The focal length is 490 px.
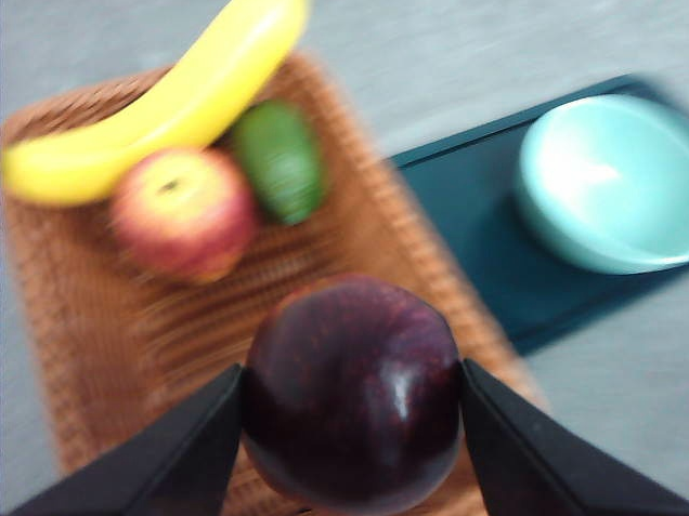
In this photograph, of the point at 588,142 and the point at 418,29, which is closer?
the point at 588,142

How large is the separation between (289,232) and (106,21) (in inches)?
10.28

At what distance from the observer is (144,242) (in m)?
0.256

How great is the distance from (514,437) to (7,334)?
1.023ft

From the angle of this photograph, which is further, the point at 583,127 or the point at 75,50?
the point at 75,50

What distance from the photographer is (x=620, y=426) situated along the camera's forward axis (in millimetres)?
289

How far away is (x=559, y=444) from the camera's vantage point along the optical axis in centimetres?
8.2

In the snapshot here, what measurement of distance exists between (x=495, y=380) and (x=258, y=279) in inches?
8.60

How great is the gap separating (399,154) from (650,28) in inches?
11.72

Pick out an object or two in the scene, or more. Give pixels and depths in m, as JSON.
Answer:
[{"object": "plum", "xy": [351, 404], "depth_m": 0.101}]

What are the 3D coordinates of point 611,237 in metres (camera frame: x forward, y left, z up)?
(0.344, -0.188, 0.014)

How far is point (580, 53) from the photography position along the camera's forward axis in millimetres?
436

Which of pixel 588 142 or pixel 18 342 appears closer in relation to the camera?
pixel 18 342

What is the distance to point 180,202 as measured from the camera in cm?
25.1

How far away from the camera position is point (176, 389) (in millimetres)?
278

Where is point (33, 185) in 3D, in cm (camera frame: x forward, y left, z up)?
(25.5, 15.8, 3.7)

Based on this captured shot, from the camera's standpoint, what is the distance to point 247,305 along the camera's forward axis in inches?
11.83

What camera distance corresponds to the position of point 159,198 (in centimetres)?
25.2
